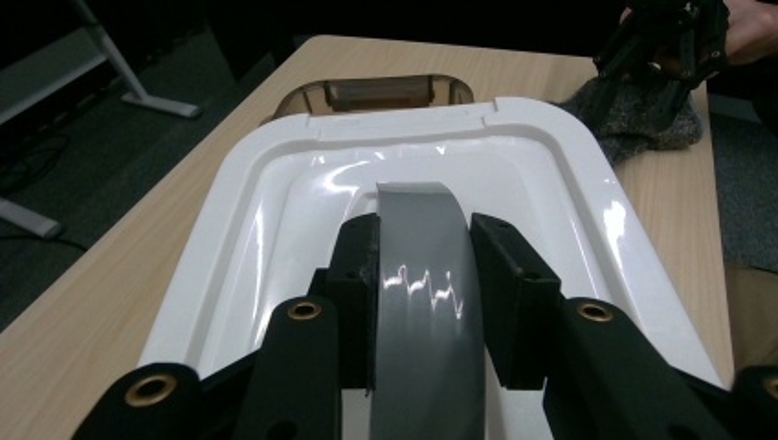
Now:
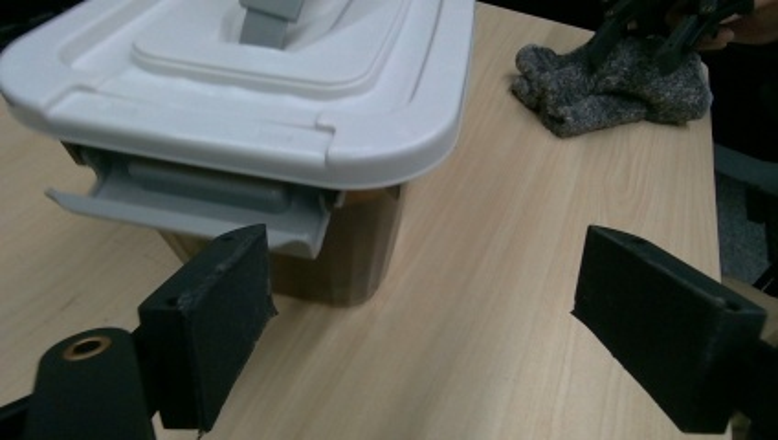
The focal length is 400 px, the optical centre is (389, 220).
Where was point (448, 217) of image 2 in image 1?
hidden
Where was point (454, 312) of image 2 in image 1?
hidden
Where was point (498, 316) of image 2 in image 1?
hidden
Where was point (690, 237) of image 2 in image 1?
[697, 265]
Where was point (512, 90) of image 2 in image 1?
hidden
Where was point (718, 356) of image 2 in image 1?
on the gripper
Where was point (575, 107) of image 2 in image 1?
hidden
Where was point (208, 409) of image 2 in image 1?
on the gripper
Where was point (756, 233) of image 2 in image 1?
out of view
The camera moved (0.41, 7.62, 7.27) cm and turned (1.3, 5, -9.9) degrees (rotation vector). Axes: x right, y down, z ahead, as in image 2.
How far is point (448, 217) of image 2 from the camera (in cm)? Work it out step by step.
In image 1: hidden, so can't triangulate
Depth by eye ≈ 28.7 cm
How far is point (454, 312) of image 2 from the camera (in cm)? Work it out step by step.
In image 1: hidden, so can't triangulate
Depth by eye ≈ 23.7 cm
